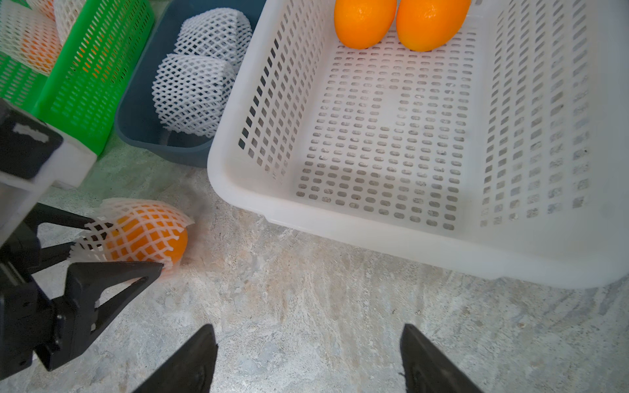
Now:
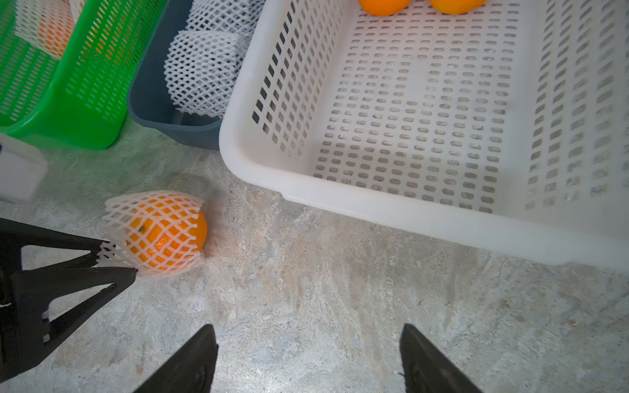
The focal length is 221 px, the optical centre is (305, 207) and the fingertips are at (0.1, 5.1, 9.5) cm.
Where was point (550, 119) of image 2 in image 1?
[498, 148]
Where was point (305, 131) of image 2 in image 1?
[288, 153]
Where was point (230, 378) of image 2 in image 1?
[216, 391]
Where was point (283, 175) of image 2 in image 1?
[267, 199]
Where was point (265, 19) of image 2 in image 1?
[252, 52]
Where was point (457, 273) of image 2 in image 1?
[425, 284]
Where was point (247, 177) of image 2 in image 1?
[233, 201]
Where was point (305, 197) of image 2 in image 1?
[287, 221]
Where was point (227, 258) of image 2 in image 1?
[214, 272]
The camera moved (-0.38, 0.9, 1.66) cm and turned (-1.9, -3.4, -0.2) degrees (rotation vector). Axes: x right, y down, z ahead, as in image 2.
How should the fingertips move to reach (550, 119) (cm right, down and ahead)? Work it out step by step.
In image 1: (498, 148)
Lens distortion: small
Without the rotation = (498, 148) rotated by (1.9, 3.4, 0.2) degrees = (525, 137)
Disparity in x = 525 - 550 = -25 px
Pixels from centre = 525 - 305 = 220 px
Depth = (focal length * move right - pixels from centre * move ahead) / disparity = (221 * (-0.38) - 220 * 1.66) / (-25) = (-83.98 - 365.2) / (-25) = -449.18 / (-25) = 18.0 cm
Right of the camera ~ 20.0 cm
Down from the camera ~ -6.7 cm
Offset = (right, down, depth) - fingertips = (20.0, -6.7, 18.0) - (0.1, 5.1, 9.5) = (19.9, -11.8, 8.5) cm
Between the fingers? no
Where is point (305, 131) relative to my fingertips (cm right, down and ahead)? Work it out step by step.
In image 1: (288, 153)
Lens distortion: small, but non-square pixels can throw off triangulation
Depth by eye ~ 24.1 cm
Right of the camera ~ 0.0 cm
Down from the camera ~ -7.7 cm
Offset = (right, down, depth) - fingertips = (0.0, -7.7, 24.1) - (0.1, 5.1, 9.5) = (-0.1, -12.8, 14.6) cm
Between the fingers? no
